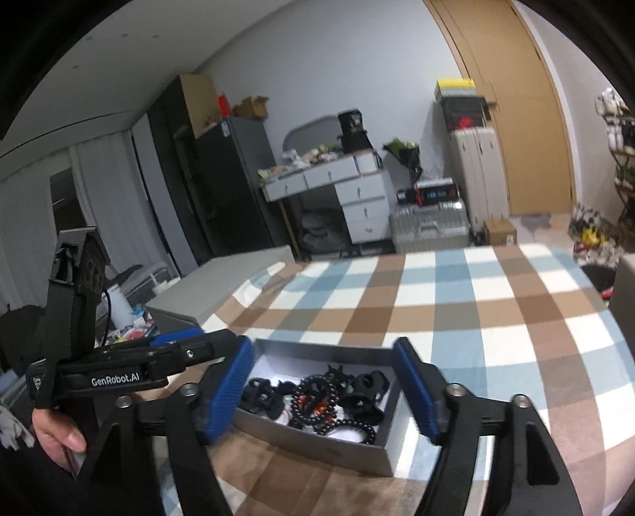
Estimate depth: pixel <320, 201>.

2.165 meters.

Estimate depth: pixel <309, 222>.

2.042 meters.

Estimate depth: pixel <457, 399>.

0.064 meters.

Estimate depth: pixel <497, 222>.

1.180 meters.

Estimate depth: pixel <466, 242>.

1.224 meters.

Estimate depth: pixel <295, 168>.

1.712 meters.

